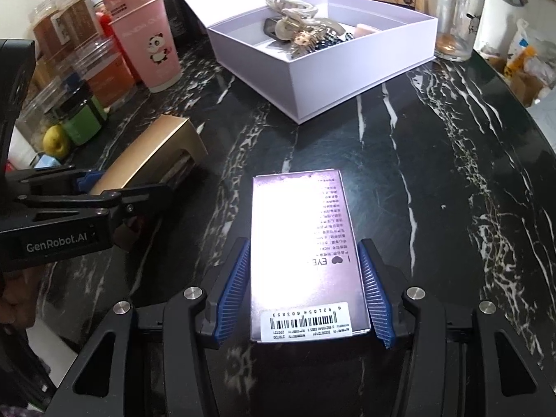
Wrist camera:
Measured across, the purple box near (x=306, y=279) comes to 5 centimeters.
